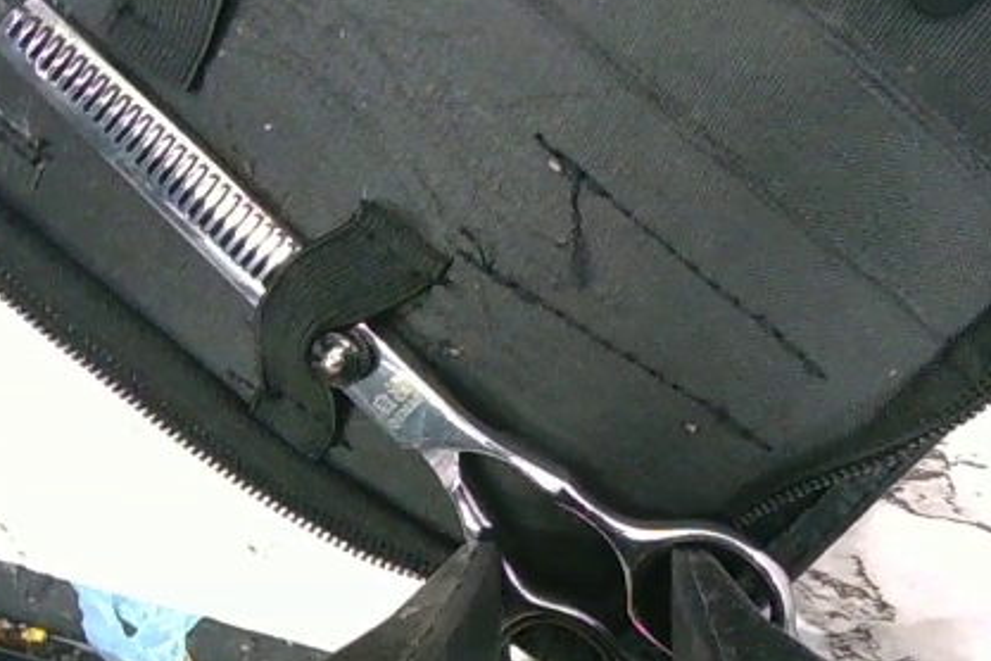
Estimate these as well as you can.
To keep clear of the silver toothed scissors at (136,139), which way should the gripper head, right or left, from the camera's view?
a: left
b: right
b
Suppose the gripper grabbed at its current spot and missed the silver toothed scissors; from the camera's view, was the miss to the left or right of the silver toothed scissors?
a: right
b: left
a
